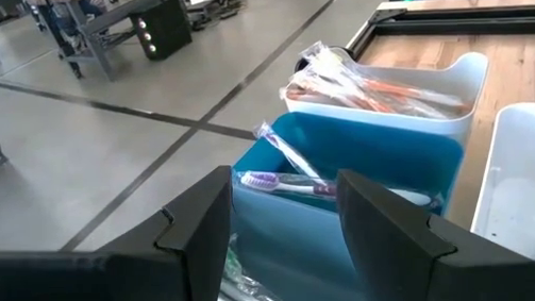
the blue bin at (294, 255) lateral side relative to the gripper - Right
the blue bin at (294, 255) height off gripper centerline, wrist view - Down by 14.8 cm
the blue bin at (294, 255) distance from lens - 29.6 cm
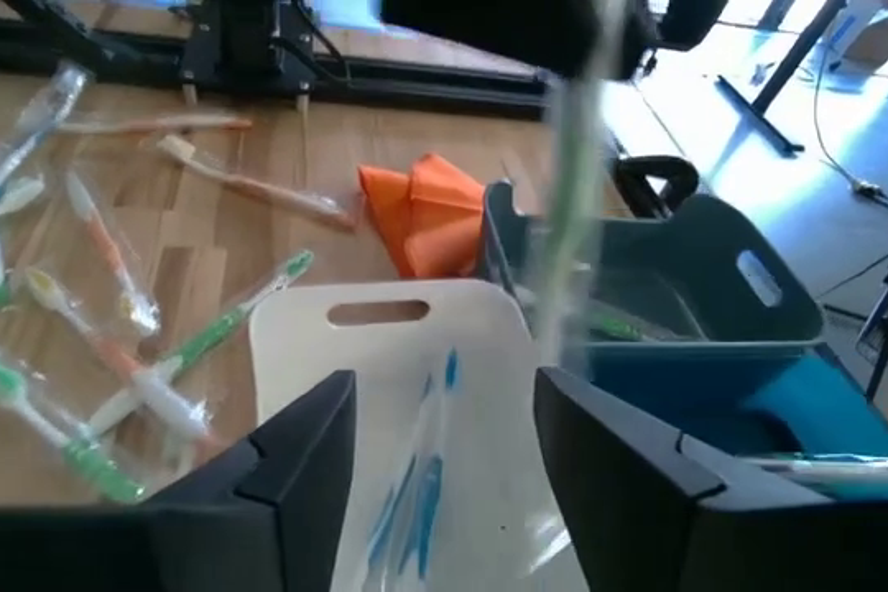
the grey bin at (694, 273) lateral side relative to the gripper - Right
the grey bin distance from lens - 41.1 cm
